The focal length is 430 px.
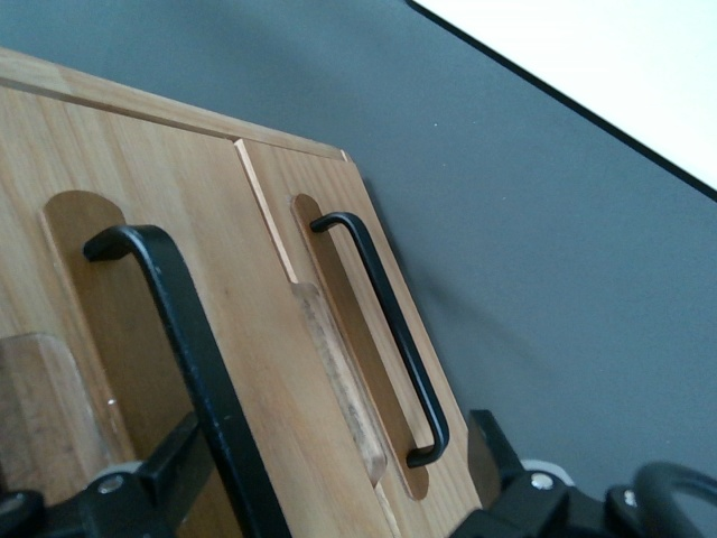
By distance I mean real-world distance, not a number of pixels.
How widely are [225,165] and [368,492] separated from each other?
0.191m

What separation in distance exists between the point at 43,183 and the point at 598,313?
0.351m

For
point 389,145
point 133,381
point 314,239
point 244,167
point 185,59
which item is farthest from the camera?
point 185,59

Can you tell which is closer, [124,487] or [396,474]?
[124,487]

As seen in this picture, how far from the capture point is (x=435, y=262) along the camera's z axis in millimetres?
381

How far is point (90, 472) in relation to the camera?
0.417 ft

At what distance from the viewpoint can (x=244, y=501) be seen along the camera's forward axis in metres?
0.124

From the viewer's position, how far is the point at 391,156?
0.386 metres

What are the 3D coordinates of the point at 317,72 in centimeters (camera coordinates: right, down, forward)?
(-4.4, -18.7, 40.7)

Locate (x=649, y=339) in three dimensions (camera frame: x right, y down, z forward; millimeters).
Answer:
(212, 52, 318)

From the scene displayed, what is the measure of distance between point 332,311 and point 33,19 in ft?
2.069

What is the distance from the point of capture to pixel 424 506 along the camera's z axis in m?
0.267

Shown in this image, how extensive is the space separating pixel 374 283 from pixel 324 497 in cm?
13.2

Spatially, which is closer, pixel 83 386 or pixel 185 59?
pixel 83 386

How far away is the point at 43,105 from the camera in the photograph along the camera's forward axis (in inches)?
6.20

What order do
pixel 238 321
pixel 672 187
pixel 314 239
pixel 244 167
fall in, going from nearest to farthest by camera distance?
pixel 238 321
pixel 244 167
pixel 314 239
pixel 672 187

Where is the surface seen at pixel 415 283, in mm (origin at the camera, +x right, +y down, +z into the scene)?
(47, 12, 392)

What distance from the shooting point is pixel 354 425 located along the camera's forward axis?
24.1 cm

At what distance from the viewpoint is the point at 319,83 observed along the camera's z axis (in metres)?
0.408

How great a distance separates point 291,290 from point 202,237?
0.060 m

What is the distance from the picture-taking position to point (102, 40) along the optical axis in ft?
1.720

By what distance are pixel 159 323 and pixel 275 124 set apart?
319 mm

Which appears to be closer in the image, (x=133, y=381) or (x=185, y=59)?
(x=133, y=381)
